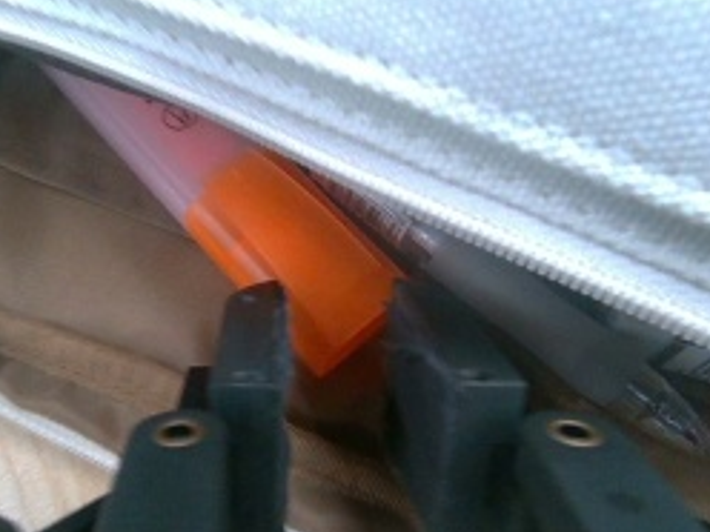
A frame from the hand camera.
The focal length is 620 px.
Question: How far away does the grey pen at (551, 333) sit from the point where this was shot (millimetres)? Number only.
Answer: 111

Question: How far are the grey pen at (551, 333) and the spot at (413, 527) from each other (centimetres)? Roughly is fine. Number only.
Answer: 4

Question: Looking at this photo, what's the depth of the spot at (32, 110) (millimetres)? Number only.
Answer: 142

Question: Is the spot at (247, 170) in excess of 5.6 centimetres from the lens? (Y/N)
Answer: Y

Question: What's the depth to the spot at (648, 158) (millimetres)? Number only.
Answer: 67

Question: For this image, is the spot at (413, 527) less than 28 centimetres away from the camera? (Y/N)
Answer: Y

